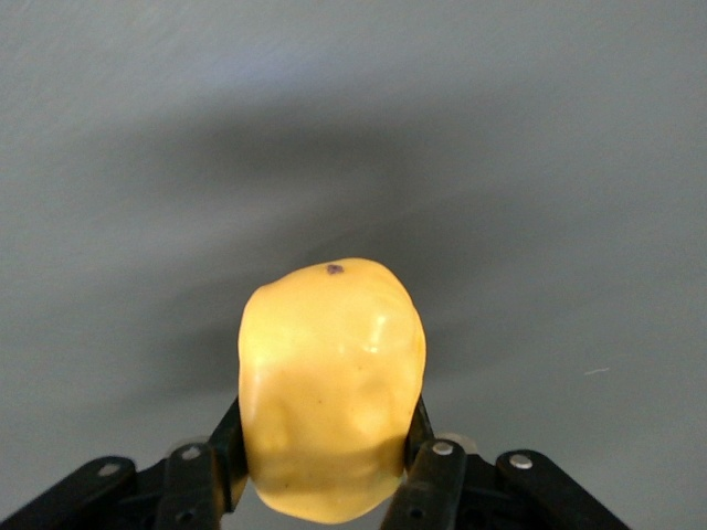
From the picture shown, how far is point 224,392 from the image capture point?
0.626 ft

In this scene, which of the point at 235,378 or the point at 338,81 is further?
the point at 235,378

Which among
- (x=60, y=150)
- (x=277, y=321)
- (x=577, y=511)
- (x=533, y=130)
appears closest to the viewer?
(x=577, y=511)

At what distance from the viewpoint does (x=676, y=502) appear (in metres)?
0.299

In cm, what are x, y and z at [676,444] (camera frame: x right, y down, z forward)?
(20.5, 11.2, 27.2)

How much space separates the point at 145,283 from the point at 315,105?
9.3 centimetres

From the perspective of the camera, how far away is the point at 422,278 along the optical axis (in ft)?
0.615

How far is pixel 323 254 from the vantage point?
0.571 feet

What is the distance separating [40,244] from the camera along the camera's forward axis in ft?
0.499

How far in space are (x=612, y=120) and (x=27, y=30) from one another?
0.686ft

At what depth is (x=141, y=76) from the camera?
138 mm

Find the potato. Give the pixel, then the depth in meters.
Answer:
[331, 387], 0.117 meters

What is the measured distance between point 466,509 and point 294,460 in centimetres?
4.9

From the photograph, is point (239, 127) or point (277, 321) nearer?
point (277, 321)

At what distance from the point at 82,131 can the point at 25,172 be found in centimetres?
2.4

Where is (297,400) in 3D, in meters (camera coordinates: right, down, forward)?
(-0.016, 0.036, 0.119)

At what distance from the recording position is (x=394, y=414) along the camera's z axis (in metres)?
0.125

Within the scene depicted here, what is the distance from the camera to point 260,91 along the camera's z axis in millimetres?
146
